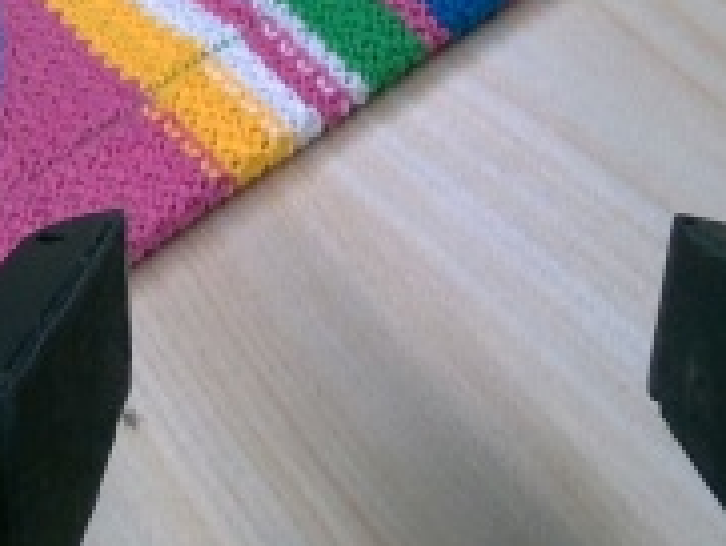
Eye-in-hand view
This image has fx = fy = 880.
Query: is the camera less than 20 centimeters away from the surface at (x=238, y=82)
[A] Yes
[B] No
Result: [A]
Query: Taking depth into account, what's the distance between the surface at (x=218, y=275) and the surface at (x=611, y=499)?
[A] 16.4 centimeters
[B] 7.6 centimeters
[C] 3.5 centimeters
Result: [B]
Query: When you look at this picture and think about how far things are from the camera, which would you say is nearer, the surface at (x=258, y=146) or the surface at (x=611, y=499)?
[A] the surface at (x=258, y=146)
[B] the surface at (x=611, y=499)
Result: [B]
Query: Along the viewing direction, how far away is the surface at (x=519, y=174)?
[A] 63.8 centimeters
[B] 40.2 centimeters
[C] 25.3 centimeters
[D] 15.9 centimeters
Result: [D]
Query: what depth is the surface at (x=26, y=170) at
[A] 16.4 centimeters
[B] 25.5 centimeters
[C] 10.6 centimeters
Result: [A]
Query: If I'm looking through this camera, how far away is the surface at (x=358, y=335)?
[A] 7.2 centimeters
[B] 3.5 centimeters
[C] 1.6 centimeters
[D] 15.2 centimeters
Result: [D]
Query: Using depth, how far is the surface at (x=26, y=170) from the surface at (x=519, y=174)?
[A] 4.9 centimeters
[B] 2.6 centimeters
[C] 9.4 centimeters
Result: [C]
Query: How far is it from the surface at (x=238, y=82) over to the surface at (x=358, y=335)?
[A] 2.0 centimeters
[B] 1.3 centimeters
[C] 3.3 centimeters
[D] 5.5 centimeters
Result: [D]
